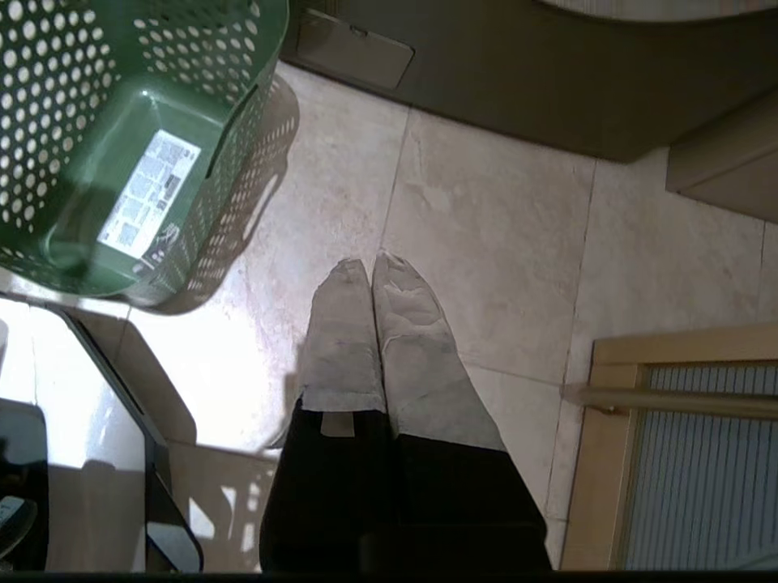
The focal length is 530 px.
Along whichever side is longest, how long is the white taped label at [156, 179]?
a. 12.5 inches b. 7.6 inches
b
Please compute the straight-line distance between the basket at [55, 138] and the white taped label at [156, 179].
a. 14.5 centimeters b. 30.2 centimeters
a
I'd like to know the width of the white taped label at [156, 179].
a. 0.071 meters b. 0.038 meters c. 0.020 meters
a
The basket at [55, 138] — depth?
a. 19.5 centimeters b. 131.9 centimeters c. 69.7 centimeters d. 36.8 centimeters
c
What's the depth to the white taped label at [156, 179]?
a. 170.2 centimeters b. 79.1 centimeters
b
